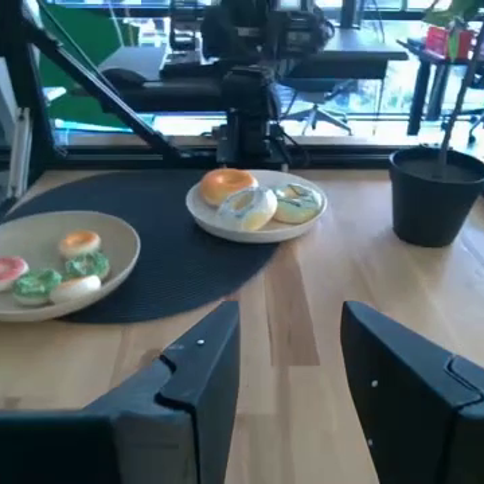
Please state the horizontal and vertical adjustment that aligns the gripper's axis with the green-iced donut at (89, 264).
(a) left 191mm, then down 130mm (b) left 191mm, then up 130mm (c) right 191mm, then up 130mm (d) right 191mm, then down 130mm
(a) left 191mm, then down 130mm
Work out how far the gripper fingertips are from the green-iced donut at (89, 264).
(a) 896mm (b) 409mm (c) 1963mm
(b) 409mm
